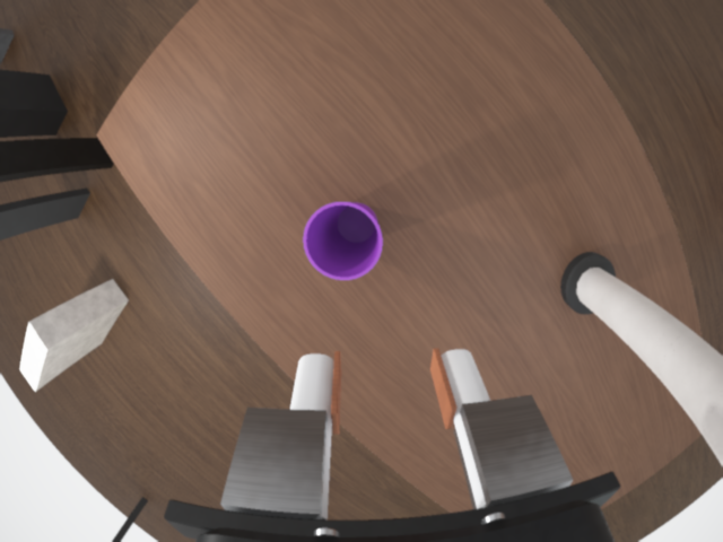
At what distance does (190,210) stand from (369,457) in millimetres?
1625

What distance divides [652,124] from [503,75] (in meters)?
1.311

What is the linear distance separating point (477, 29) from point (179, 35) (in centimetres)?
42.8

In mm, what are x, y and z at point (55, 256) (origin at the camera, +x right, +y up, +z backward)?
(-1935, 89, -1493)

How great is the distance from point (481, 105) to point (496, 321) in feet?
0.956

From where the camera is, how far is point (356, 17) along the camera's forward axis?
13.55 inches

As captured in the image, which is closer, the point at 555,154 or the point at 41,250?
the point at 555,154

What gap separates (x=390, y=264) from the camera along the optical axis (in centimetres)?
43.7

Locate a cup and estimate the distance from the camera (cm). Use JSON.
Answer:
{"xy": [343, 239], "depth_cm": 42.3}

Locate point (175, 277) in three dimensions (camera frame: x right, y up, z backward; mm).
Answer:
(-875, -29, -1411)

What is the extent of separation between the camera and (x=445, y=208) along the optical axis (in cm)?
40.7

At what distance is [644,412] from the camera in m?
0.468

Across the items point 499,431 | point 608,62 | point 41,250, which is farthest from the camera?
point 41,250

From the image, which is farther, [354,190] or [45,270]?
[45,270]

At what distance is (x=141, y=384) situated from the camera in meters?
1.670

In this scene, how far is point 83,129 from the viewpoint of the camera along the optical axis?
4.060 ft

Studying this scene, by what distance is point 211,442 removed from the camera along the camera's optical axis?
68.13 inches

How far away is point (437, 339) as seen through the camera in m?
0.461
